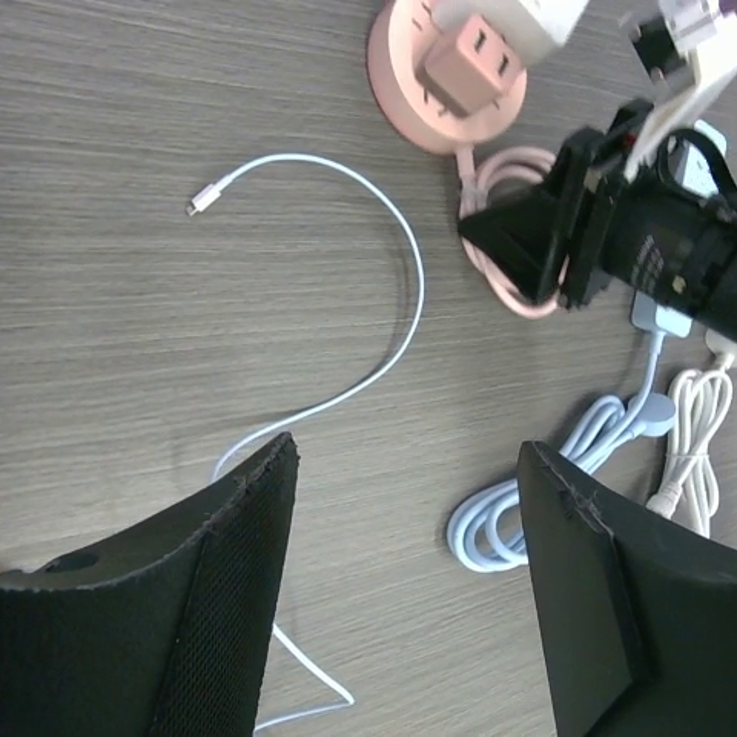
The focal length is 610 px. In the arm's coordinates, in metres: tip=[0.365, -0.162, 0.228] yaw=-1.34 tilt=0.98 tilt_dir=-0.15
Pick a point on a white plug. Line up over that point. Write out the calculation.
White plug: at (538, 26)
Spot straight below the gripper: (226, 405)
Error right in the image: about 0.130 m
Error up in the image: about 0.194 m
Image right, in the arm's axes = (cos(yaw), sin(yaw)) = (cos(-1.34), sin(-1.34)) = (0.229, -0.973)
Image up, in the arm's axes = (-sin(yaw), cos(yaw)) = (0.973, 0.229)
Move = error right * image right + error up * image up = 0.130 * (0.229, -0.973) + 0.194 * (0.973, 0.229) = (0.219, -0.082) m
Goal = tip + move = (0.365, -0.162) + (0.219, -0.082) = (0.584, -0.244) m
Distance to move = sqrt(0.219^2 + (-0.082)^2) = 0.234 m
Lined up to begin with (within 0.02 m)? 0.234 >= 0.02, so no
